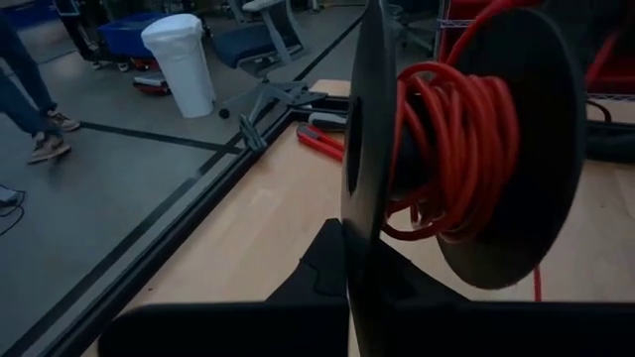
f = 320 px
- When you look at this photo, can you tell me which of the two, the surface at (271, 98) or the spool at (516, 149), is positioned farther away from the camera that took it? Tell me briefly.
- Probably the surface at (271, 98).
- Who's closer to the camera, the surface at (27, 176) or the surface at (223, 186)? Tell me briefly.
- The surface at (223, 186) is nearer.
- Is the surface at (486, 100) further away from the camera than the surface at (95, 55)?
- No
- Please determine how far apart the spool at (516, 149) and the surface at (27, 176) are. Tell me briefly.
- My estimate is 2.732 meters.
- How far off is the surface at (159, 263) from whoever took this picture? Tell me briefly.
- 0.362 meters from the camera.
